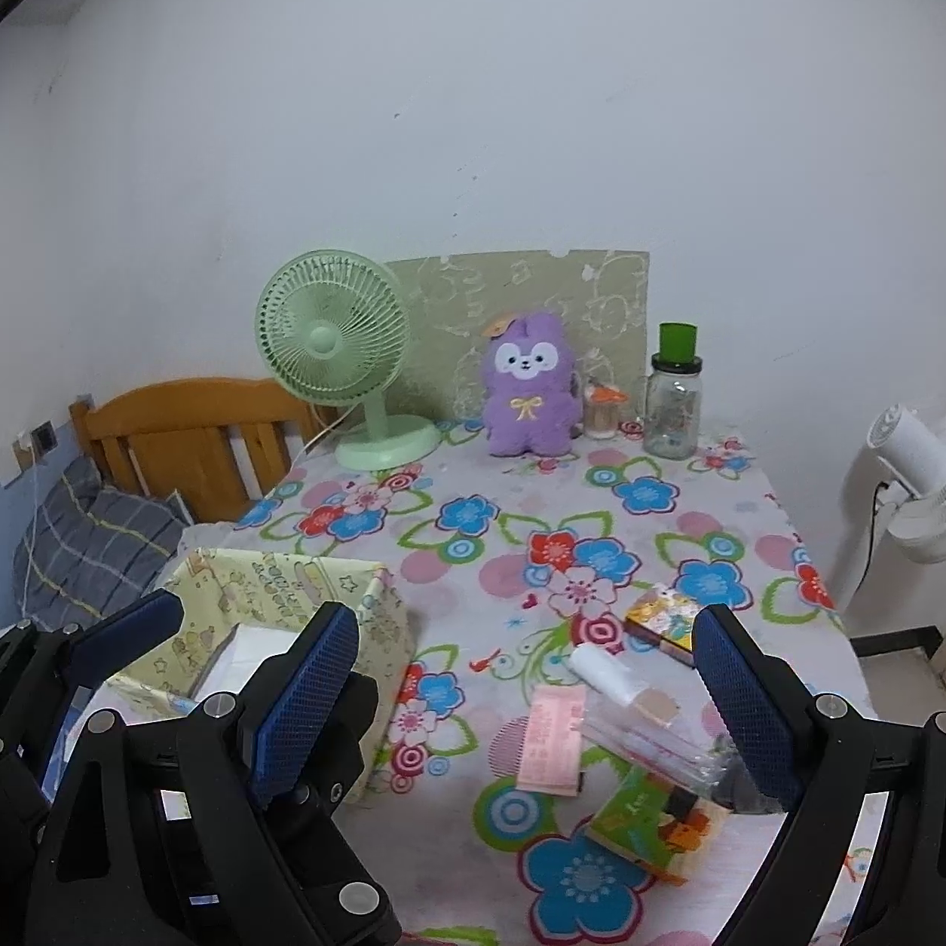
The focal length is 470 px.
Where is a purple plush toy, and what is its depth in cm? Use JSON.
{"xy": [529, 413], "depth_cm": 64.8}
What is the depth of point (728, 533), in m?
0.489
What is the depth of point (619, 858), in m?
0.211
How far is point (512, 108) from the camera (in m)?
0.540
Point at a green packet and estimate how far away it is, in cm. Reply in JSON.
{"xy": [650, 822], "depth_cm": 21.1}
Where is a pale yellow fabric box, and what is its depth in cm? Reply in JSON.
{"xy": [224, 586], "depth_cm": 35.5}
